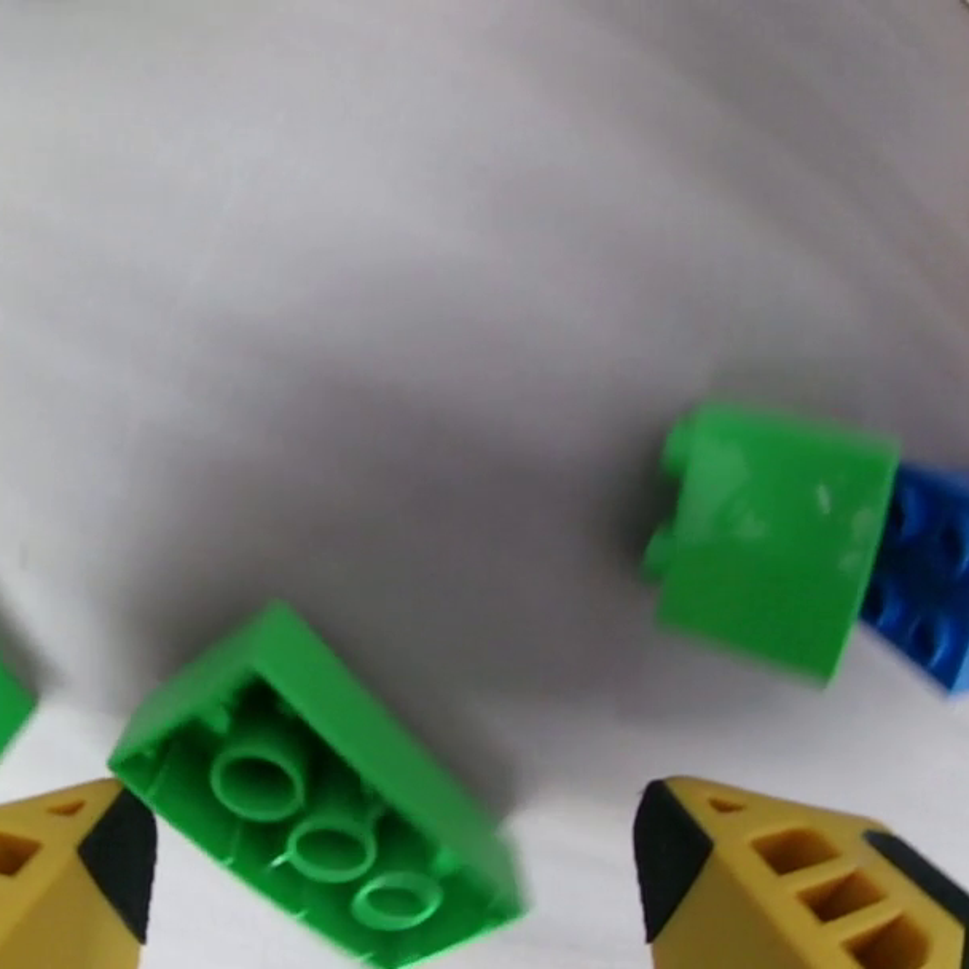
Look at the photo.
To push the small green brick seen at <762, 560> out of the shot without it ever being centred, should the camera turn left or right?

left

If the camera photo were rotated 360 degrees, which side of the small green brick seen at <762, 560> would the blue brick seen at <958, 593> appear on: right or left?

right

